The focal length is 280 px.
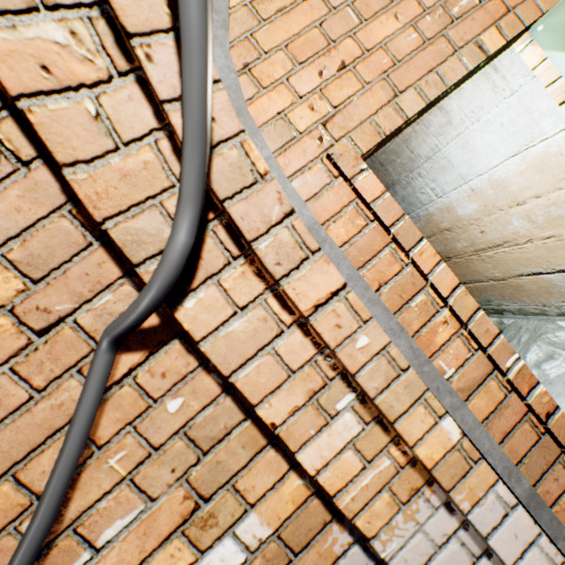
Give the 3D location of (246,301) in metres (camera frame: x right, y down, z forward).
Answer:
(-0.08, 0.04, 0.63)

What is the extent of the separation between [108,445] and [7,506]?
23 cm

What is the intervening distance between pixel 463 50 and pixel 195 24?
1.19 m

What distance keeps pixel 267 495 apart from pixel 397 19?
1.66m

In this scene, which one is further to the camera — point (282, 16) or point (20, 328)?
point (282, 16)

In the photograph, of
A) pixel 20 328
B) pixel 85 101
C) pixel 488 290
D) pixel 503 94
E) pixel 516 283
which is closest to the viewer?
pixel 85 101

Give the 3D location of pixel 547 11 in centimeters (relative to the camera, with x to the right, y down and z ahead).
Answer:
(108, -111, 115)

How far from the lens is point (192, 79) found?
0.39 meters

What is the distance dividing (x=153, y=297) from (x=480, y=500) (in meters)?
0.87

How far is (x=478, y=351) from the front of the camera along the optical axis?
1.01 meters

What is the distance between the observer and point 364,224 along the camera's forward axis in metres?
0.99

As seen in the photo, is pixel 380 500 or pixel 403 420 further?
pixel 380 500

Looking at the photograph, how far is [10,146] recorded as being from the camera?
1.82 feet

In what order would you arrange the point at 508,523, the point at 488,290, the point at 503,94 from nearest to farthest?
the point at 508,523 → the point at 503,94 → the point at 488,290

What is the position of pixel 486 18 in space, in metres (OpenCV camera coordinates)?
(0.82, -1.05, 1.13)

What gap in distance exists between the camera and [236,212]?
0.55m

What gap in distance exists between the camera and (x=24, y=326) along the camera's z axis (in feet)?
2.00

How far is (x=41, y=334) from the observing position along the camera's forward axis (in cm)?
62

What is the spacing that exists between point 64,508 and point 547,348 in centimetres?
326

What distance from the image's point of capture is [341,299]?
613 mm

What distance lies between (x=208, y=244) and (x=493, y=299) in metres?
3.33

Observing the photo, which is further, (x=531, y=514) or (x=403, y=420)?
(x=531, y=514)

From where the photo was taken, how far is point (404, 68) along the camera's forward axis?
1.06m
